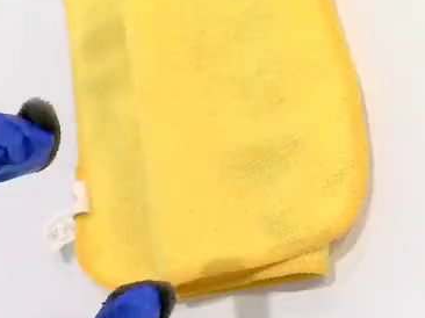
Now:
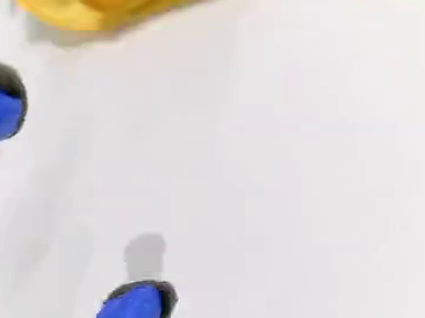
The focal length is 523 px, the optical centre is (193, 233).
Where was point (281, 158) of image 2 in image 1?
[356, 254]
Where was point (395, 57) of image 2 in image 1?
[423, 171]
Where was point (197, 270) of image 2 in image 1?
out of view
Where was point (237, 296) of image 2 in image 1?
out of view
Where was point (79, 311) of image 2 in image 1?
out of view
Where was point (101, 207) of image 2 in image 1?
[210, 311]
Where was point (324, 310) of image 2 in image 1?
out of view
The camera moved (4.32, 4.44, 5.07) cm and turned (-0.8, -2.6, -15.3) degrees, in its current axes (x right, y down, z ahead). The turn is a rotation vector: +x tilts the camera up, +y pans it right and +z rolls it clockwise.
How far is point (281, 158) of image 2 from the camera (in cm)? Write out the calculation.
In image 1: (356, 254)
Lens distortion: small
With the camera's turn undone = (356, 254) rotated by (0.8, 2.6, 15.3) degrees = (371, 293)
Shift in y = 293 - 158 = 135 px
Pixels from centre = 293 - 233 = 60 px
Depth = (focal length * move down - pixels from centre * move ahead) / shift = (523 * 4.44 - 60 * 5.07) / 135 = (2322.12 - 304.2) / 135 = 2017.92 / 135 = 14.9 cm
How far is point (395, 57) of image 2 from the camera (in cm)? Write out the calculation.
In image 1: (423, 171)
Lens distortion: small
With the camera's turn undone = (423, 171) rotated by (0.8, 2.6, 15.3) degrees = (461, 230)
Shift in y = 230 - 57 = 173 px
Pixels from centre = 230 - 233 = -3 px
Depth = (focal length * move down - pixels from centre * move ahead) / shift = (523 * 4.44 - (-3) * 5.07) / 173 = (2322.12 - (-15.21)) / 173 = 2337.33 / 173 = 13.5 cm
